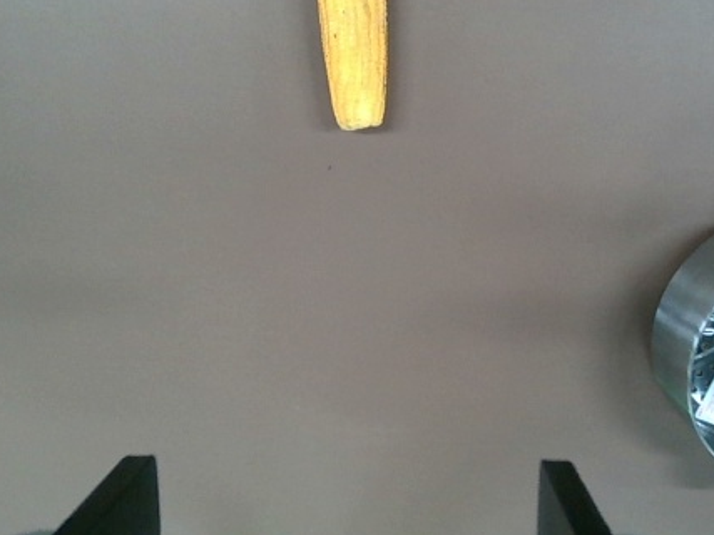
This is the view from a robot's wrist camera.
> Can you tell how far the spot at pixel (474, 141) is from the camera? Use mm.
The distance between the lens and the spot at pixel (474, 141) is 532mm.
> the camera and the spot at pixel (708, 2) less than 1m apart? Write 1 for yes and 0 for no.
1
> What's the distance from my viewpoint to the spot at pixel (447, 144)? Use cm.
Looking through the camera, the spot at pixel (447, 144) is about 53.4cm away.
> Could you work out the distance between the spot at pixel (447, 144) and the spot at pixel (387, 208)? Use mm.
Going straight from the spot at pixel (447, 144) to the spot at pixel (387, 208) covers 74mm.
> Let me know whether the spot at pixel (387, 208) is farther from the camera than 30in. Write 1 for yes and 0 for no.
0
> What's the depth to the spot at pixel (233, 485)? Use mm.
The camera sees the spot at pixel (233, 485) at a depth of 648mm.
